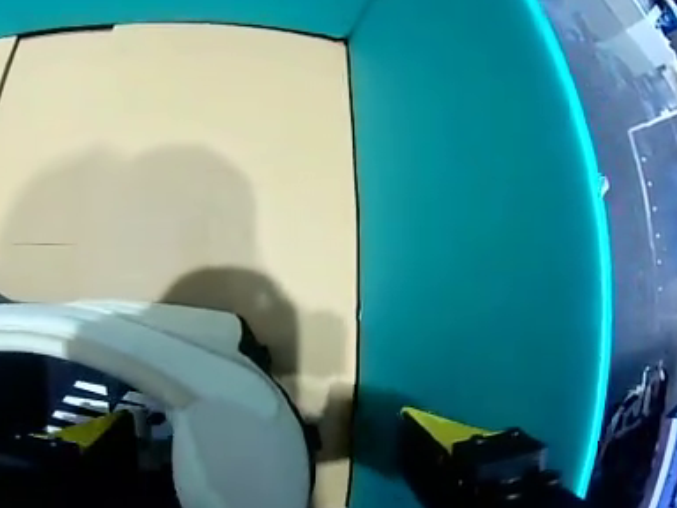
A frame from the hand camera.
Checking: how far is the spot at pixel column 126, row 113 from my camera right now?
16.1 cm
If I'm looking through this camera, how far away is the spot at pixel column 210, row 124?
17.8 cm
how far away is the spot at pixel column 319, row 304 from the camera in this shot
18.5 cm
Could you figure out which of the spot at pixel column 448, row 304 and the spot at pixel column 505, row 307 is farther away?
the spot at pixel column 448, row 304
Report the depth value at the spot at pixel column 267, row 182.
18.4 cm
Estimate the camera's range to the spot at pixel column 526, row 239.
9.5 cm
